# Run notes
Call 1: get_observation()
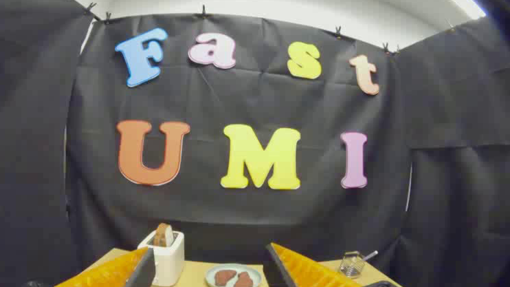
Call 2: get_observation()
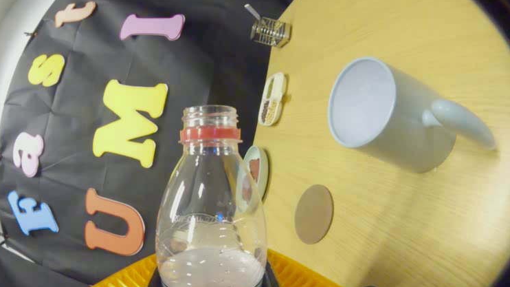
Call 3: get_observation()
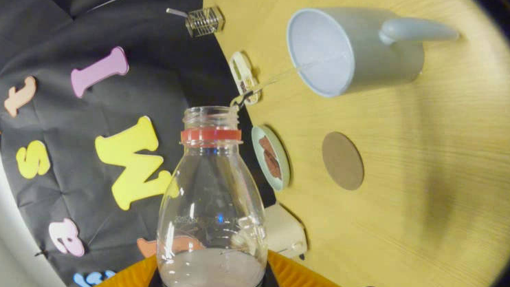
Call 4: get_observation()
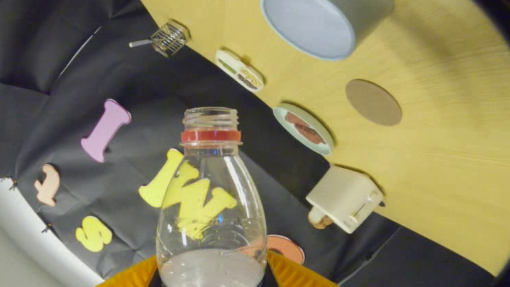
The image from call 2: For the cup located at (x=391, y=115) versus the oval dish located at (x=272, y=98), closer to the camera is the cup.
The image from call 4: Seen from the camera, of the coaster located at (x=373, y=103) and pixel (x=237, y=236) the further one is the coaster located at (x=373, y=103).
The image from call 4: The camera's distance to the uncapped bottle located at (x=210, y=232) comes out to 0.092 m.
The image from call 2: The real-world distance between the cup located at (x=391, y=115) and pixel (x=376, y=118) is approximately 0.017 m.
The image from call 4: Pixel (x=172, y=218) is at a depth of 0.094 m.
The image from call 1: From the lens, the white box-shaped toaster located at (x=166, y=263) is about 0.531 m away.
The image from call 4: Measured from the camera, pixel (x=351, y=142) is 0.465 m away.
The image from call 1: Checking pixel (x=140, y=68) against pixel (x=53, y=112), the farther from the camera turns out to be pixel (x=140, y=68).
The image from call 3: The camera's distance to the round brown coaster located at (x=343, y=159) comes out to 0.331 m.
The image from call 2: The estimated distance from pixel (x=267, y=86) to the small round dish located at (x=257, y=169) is 0.320 m.
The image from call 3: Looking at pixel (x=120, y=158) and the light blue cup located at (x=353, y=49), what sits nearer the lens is the light blue cup located at (x=353, y=49).
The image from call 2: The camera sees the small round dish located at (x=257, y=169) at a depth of 0.543 m.
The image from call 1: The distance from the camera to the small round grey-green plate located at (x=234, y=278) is 0.605 m.
